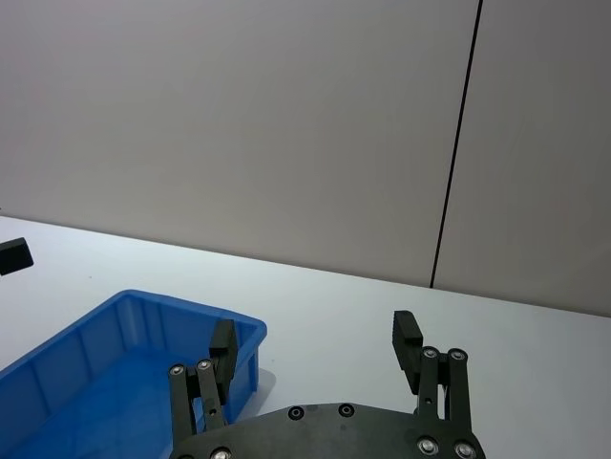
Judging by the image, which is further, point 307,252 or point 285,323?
point 307,252

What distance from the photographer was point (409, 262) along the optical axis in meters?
0.564

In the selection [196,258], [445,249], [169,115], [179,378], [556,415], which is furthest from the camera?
[196,258]

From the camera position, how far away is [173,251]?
0.664 m

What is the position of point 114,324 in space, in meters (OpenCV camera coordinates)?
(-0.203, 0.101, 0.400)

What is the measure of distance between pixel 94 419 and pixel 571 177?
58.0cm

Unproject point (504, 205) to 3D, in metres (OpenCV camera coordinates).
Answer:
(0.263, -0.033, 0.489)

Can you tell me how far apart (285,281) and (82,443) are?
322 mm

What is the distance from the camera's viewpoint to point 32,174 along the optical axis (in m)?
0.743

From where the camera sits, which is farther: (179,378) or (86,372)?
(86,372)

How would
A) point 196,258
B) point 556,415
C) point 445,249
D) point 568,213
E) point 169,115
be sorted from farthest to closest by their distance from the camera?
point 196,258
point 169,115
point 445,249
point 568,213
point 556,415

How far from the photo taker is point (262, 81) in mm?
537

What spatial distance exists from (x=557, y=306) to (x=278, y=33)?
534mm

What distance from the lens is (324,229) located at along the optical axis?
591 mm

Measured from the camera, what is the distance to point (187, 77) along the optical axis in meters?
0.571

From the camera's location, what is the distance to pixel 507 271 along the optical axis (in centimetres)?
51.9

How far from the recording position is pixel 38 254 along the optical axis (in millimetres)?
643

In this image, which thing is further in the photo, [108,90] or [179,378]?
[108,90]

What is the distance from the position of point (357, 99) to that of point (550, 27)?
8.84 inches

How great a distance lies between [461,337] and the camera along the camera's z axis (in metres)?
0.462

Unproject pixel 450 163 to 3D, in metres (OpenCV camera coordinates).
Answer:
(0.193, -0.088, 0.493)

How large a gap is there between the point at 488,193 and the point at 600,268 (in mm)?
170

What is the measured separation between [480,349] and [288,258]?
1.037 ft
